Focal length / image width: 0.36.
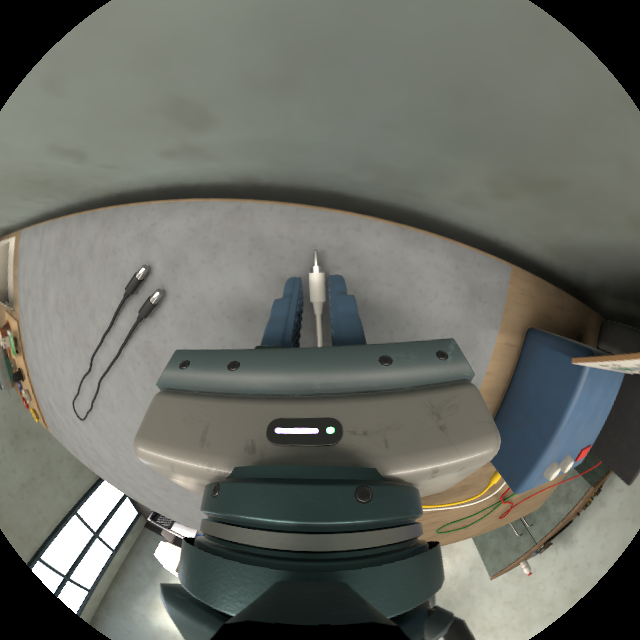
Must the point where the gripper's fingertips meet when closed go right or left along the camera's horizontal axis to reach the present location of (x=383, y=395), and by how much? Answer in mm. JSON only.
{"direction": "right", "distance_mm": 21}

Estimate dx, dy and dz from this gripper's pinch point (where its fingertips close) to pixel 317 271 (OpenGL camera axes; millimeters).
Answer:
(1, 15, -12)

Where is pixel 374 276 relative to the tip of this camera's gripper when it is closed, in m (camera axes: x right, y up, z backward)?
(0.048, 0.014, -0.023)

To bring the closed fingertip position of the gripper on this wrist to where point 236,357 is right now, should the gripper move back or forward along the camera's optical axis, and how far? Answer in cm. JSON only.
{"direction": "back", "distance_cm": 8.6}

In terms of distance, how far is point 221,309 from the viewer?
19.3 cm

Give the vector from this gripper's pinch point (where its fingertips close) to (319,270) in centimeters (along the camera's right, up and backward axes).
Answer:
(0.3, 1.6, -1.3)

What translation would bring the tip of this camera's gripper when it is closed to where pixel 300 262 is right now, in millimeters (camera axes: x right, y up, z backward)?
(-13, 24, -22)

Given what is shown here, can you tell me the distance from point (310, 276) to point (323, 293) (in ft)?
0.055

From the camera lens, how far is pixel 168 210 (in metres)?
0.174

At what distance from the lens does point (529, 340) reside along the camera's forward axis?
0.181m

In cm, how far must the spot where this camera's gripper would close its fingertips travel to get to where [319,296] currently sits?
1.6

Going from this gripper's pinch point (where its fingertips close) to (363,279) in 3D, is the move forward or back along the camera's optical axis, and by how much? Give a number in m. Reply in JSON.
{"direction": "forward", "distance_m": 0.024}

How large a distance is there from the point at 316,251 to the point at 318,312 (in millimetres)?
48

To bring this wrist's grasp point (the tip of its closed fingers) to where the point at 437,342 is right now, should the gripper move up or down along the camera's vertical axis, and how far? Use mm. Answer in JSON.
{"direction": "down", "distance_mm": 31}

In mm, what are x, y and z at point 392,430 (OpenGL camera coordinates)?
(18, -27, -51)

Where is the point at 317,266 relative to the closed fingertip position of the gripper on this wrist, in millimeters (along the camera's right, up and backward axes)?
(1, 19, -12)

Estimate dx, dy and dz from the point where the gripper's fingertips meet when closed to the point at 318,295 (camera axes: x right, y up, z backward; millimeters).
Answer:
(2, -4, -15)

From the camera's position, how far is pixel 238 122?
79 mm

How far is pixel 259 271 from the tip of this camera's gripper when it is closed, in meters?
0.056
